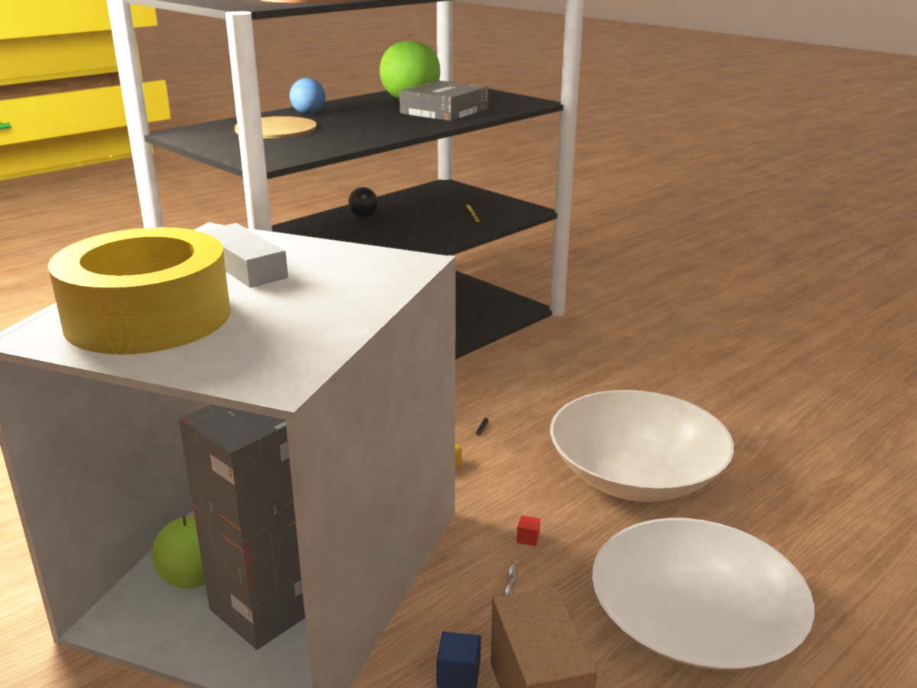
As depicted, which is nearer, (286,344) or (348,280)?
(286,344)

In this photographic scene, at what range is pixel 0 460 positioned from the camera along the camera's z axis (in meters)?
0.944

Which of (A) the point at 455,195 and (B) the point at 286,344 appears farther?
(A) the point at 455,195

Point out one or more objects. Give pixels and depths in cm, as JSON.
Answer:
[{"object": "coaster", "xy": [285, 127], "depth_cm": 100.9}, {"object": "bowl", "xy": [641, 444], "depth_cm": 96.6}]

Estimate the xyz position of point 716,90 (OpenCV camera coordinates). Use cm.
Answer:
(81.5, -80.1, 279.4)

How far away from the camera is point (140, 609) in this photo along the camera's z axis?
0.739m

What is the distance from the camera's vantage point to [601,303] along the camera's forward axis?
1.318 meters

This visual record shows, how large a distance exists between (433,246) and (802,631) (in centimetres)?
61.0

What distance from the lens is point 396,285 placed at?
690 millimetres

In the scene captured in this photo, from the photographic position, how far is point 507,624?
0.639 m

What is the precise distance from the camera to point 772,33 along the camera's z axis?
12.577 ft

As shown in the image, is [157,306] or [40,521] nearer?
[157,306]

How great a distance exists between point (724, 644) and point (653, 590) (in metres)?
0.076

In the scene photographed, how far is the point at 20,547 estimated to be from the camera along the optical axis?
818 mm

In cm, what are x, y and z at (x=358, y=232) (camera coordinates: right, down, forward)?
(-12.9, -14.4, 114.0)

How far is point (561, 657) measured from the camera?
61.2 cm

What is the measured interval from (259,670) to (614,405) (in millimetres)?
480

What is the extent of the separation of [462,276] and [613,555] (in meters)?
0.695
